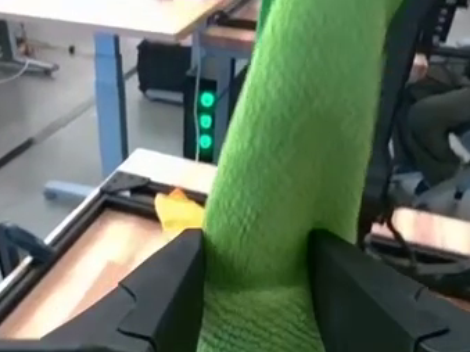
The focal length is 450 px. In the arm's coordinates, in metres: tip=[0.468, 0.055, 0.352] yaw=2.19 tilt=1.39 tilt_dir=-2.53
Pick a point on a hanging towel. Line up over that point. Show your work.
Hanging towel: pixel (275, 142)
Spot straight below the gripper: (262, 252)
Gap right in the picture ≈ 0.000 m
Gap up in the picture ≈ 0.000 m
Picture right, in the arm's axes = (cos(yaw), sin(yaw)) = (cos(2.19), sin(2.19)) = (-0.580, 0.814)
Picture up, in the arm's axes = (-sin(yaw), cos(yaw)) = (-0.814, -0.580)
Move = gap right * picture right + gap up * picture up = 0.000 * (-0.580, 0.814) + 0.000 * (-0.814, -0.580) = (0.000, 0.000) m
Target = tip + move = (0.468, 0.055) + (0.000, 0.000) = (0.468, 0.055) m
Distance to move = sqrt(0.000^2 + 0.000^2) = 0.000 m
Already lined up (within 0.02 m)? 0.000 < 0.02, so yes
